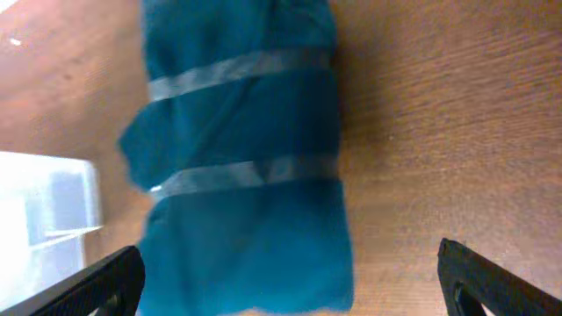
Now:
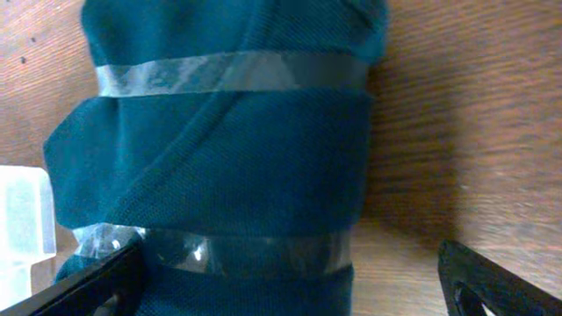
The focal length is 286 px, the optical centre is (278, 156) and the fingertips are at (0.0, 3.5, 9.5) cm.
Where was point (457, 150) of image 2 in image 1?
[385, 115]
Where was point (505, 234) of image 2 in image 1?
[415, 164]
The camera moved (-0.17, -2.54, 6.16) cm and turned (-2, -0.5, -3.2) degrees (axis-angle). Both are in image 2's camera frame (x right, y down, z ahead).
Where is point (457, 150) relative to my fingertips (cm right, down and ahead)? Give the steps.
In image 1: (385, 115)
Lens distortion: small
Without the rotation = (385, 115) rotated by (2, 0.5, 3.2) degrees = (391, 111)
Shift in x = 391 - 457 = -66 px
Pixels from centre = 391 - 278 = 113 px
Depth = (focal length × move right - pixels from centre × move ahead) / shift = (286 × (-0.17) - 113 × 6.16) / (-66) = (-48.62 - 696.08) / (-66) = -744.7 / (-66) = 11.3 cm
Right of the camera = (x - centre x) × depth / focal length = (457 - 278) × 11.3 / 286 = 7.1 cm
Down from the camera = (y - centre y) × depth / focal length = (150 - 156) × 11.3 / 286 = -0.2 cm
Offset = (right, down, depth) - fingertips = (7.1, -0.2, 11.3) - (0.0, 3.5, 9.5) = (7.1, -3.7, 1.8) cm
If I closed now, would that point be between the fingertips? no
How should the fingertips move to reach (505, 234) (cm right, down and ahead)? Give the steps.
In image 1: (415, 164)
Lens distortion: small
Without the rotation = (415, 164) rotated by (2, 0.5, 3.2) degrees = (418, 162)
Shift in x = 418 - 505 = -87 px
Pixels from centre = 418 - 278 = 140 px
Depth = (focal length × move right - pixels from centre × move ahead) / shift = (286 × (-0.17) - 140 × 6.16) / (-87) = (-48.62 - 862.4) / (-87) = -911.02 / (-87) = 10.5 cm
Right of the camera = (x - centre x) × depth / focal length = (505 - 278) × 10.5 / 286 = 8.3 cm
Down from the camera = (y - centre y) × depth / focal length = (234 - 156) × 10.5 / 286 = 2.9 cm
Offset = (right, down, depth) - fingertips = (8.3, 2.9, 10.5) - (0.0, 3.5, 9.5) = (8.3, -0.6, 1.0) cm
If I closed now, would that point be between the fingertips? no
